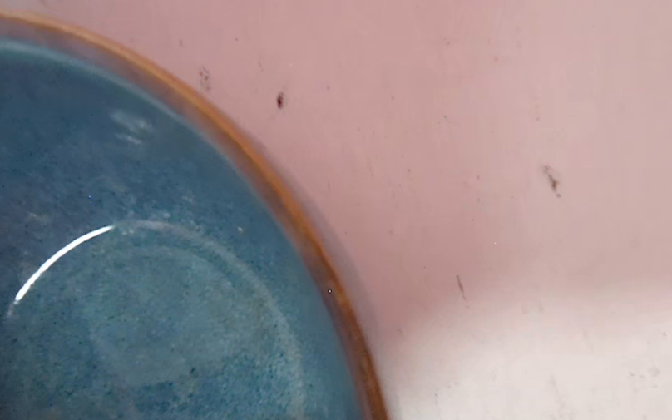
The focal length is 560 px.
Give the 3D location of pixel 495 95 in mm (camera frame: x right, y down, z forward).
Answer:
(39, -26, 136)

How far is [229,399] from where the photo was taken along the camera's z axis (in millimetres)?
138

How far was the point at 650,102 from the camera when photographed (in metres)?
0.127

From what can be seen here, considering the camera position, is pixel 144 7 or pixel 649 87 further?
pixel 144 7

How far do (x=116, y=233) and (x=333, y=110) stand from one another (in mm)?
59

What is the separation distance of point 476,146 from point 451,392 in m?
0.058

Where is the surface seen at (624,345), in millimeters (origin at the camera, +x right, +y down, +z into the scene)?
(69, 31, 127)

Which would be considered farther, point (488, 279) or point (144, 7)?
point (144, 7)

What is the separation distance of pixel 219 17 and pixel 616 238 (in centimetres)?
11.3

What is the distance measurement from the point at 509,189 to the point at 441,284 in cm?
2.8

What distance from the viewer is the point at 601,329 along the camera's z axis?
0.421ft

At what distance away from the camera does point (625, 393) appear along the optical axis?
0.127m

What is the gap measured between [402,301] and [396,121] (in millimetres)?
42

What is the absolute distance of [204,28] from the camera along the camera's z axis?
15.3 centimetres

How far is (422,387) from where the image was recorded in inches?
5.43

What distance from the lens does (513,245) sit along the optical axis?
0.438ft

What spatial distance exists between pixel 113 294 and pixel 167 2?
7.3 cm

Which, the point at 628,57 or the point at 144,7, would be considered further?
the point at 144,7

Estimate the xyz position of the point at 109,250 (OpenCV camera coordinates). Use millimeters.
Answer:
(-53, 10, 137)

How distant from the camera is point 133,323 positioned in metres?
0.139

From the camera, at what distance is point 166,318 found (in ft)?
0.454
